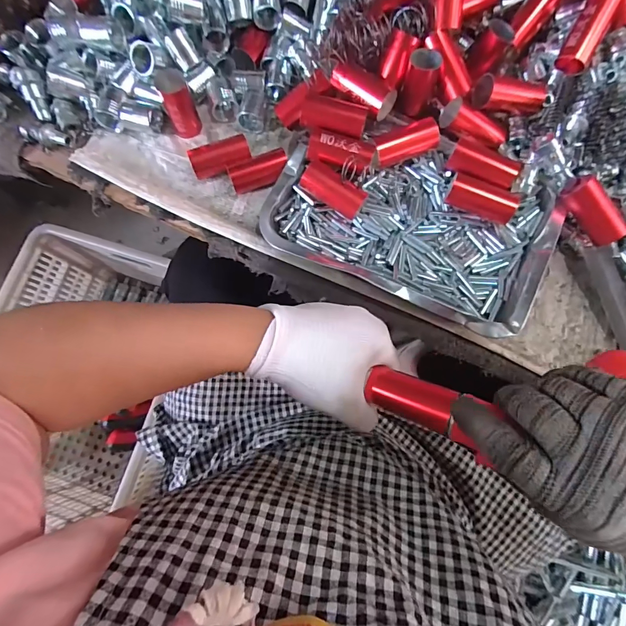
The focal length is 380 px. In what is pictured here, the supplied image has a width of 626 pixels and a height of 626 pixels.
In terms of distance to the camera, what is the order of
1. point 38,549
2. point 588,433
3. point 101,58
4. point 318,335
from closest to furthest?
point 38,549, point 588,433, point 318,335, point 101,58

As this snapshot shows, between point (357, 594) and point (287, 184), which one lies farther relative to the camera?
point (287, 184)

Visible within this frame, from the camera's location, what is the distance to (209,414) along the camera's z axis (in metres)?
0.48

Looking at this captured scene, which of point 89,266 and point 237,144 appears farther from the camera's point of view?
point 89,266

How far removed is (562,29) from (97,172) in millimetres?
503

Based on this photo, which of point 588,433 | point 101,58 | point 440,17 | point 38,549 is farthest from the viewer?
point 101,58

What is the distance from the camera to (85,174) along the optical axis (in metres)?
0.40

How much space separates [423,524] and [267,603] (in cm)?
12.8

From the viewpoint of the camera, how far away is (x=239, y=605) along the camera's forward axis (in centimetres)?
15.5

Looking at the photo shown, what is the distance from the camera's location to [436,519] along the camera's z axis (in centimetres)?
26.3

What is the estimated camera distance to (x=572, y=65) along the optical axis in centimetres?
36.6

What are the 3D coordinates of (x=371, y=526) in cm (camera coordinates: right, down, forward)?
(3.7, 13.4, 23.8)

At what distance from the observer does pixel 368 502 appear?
0.27m

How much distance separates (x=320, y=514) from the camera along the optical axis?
0.758ft

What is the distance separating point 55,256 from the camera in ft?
2.62

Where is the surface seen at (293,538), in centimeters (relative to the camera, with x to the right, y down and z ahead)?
(-1.1, 12.5, 21.0)

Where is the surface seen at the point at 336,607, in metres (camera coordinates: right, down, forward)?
(0.011, 0.137, 0.176)

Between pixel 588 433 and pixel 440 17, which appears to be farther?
pixel 440 17

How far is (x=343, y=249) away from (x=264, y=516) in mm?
241

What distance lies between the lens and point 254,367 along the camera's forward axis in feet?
0.81

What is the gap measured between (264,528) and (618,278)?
1.260 ft

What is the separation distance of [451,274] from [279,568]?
27.9cm

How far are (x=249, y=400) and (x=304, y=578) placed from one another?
0.986 feet
